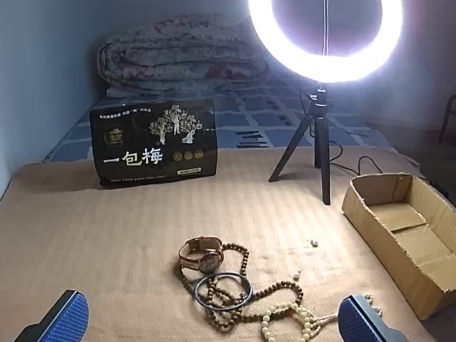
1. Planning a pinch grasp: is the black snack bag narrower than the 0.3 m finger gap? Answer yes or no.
yes
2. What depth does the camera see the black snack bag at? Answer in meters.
0.549 m
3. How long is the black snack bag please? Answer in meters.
0.233 m
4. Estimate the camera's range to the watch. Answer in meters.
0.420 m
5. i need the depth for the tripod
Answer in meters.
0.491 m
